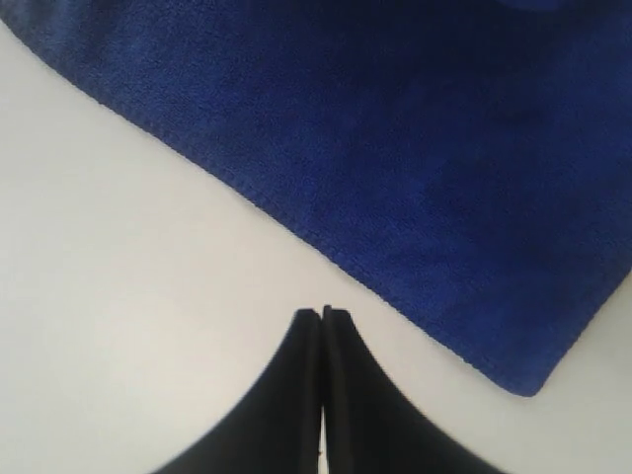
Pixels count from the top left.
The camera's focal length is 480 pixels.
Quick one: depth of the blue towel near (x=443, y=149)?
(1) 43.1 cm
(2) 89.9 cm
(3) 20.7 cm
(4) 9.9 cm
3
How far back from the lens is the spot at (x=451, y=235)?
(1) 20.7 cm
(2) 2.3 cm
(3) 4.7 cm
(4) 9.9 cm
1
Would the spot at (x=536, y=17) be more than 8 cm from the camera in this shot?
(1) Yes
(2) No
1
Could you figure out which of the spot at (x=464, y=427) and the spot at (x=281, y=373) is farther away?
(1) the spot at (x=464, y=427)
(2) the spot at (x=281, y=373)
1
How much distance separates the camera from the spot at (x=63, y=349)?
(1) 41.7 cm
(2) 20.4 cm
2
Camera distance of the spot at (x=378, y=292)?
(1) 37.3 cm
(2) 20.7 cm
2
